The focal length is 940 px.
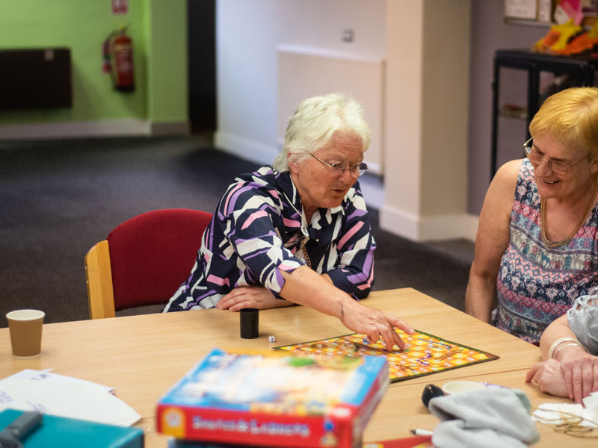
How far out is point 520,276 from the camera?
2541 millimetres

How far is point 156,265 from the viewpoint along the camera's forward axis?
2705 mm

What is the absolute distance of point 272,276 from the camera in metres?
2.25

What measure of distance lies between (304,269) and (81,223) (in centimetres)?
460

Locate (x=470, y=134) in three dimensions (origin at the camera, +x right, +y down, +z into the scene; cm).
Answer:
(112, -59, 615)

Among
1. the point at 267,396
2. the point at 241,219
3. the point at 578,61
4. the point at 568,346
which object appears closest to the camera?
the point at 267,396

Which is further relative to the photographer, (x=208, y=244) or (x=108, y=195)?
(x=108, y=195)

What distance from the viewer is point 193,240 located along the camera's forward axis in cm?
277

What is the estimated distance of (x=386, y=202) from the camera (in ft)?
21.3

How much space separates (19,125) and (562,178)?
343 inches

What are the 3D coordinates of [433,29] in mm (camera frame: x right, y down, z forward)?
(841, -1221, 5900)

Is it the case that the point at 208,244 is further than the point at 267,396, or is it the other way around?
the point at 208,244

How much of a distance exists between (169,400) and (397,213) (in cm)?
526

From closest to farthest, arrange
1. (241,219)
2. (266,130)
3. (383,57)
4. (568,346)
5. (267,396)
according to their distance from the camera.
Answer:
(267,396)
(568,346)
(241,219)
(383,57)
(266,130)

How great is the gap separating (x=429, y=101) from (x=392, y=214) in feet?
2.84

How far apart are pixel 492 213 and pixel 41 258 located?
371 cm

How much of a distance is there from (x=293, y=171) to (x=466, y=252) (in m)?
3.64

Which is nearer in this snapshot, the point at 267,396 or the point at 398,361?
the point at 267,396

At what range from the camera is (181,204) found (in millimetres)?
7190

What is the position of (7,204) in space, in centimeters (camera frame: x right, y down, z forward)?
(-223, -15, 715)

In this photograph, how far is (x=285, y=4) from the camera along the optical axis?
27.0 ft

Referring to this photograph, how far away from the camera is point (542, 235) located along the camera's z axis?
8.26 ft

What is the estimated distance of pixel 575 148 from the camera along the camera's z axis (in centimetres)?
238
